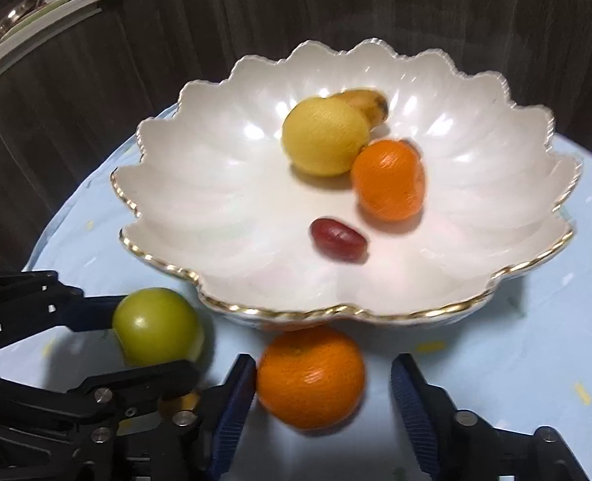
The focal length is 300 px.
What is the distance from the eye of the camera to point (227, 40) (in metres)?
0.549

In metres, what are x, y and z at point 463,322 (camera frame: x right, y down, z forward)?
(0.085, 0.040, 0.130)

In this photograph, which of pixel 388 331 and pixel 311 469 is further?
pixel 388 331

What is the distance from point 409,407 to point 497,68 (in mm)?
532

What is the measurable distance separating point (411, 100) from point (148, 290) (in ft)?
0.814

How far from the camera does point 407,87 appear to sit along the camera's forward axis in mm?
233

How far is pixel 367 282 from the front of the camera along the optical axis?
146 mm

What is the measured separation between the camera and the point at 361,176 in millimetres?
154

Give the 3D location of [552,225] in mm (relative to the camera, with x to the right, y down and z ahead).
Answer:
(106, -11, 91)

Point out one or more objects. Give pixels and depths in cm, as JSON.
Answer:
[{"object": "orange", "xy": [311, 376], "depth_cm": 9.8}]

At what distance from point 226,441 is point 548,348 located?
15.9cm

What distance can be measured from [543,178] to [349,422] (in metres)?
0.165

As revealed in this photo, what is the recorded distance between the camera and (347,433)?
108mm

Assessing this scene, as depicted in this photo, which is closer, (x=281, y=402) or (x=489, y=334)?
(x=281, y=402)

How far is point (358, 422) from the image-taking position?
4.35 inches

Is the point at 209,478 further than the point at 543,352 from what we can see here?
No

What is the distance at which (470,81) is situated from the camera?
19.5cm

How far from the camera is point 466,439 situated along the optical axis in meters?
0.055
